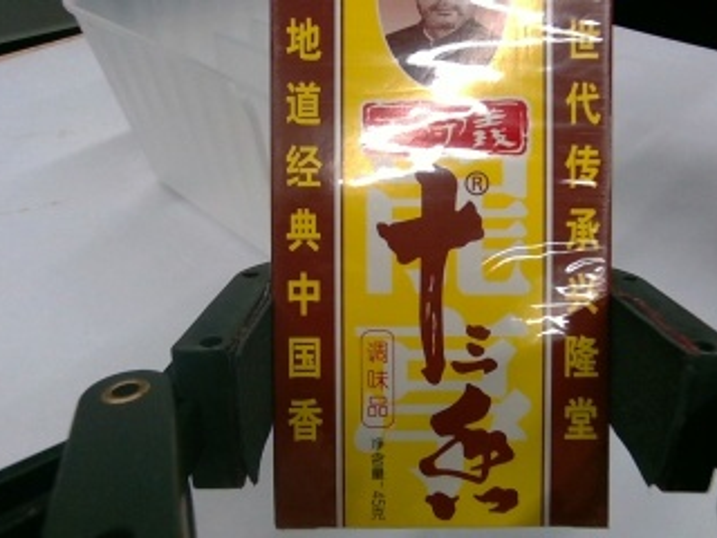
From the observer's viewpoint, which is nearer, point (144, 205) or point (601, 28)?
point (601, 28)

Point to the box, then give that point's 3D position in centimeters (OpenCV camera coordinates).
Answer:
(440, 270), at (1.3, 0.0, 7.8)

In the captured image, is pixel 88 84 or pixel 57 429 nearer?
pixel 57 429

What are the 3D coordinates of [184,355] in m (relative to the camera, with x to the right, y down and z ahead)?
(-0.022, 0.011, 0.064)

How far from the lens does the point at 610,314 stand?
0.08 meters

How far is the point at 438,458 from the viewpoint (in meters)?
0.08

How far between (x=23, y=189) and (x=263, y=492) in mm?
214

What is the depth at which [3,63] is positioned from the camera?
1.199 ft

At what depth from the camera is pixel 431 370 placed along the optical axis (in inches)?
3.10

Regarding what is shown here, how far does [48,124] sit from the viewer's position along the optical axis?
31.0 centimetres

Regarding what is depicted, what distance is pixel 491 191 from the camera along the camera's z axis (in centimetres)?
7.7

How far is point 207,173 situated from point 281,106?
14.4 cm

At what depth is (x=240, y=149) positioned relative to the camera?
17.6 centimetres

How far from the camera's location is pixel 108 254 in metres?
0.23

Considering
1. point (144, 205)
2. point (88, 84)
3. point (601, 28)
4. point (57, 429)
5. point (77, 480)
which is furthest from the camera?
point (88, 84)

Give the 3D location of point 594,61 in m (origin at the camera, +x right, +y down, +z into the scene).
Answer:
(0.037, -0.033, 0.075)

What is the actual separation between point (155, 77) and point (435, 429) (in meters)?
0.17
